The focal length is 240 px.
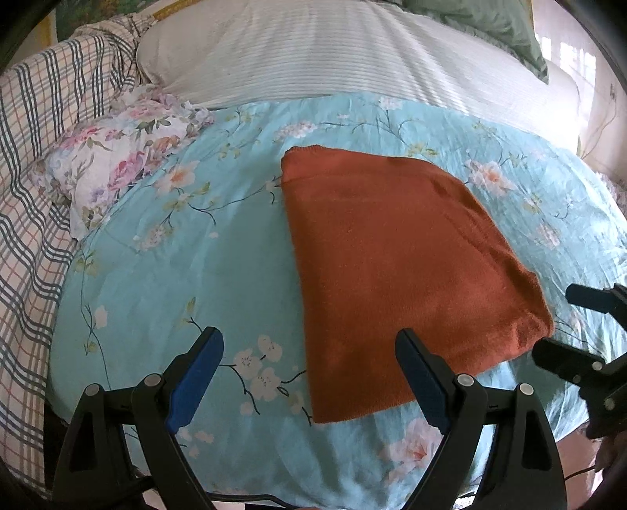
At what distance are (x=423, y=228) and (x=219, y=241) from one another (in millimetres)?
232

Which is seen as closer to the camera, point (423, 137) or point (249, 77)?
point (423, 137)

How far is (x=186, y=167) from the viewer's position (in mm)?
402

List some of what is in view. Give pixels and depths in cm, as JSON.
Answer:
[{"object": "rust garment", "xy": [396, 271], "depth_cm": 19.3}]

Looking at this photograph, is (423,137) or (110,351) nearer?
(110,351)

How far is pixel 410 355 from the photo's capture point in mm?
94

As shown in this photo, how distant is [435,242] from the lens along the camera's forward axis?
21.0 cm

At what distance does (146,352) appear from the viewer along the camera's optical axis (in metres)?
0.20

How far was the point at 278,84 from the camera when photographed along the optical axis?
1.545ft

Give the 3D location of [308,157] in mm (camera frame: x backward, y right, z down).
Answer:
(-309, 0, -145)

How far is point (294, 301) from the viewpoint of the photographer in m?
0.22

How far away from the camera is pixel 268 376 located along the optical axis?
0.18 metres

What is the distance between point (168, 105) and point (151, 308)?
0.57 meters

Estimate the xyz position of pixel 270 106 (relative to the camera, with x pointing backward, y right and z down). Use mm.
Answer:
(-488, -92, -374)

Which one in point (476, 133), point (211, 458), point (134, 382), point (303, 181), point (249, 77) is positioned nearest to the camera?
point (211, 458)

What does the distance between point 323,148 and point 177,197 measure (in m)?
0.25

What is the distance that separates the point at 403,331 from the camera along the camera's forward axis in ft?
0.35

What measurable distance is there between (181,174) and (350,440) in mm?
475
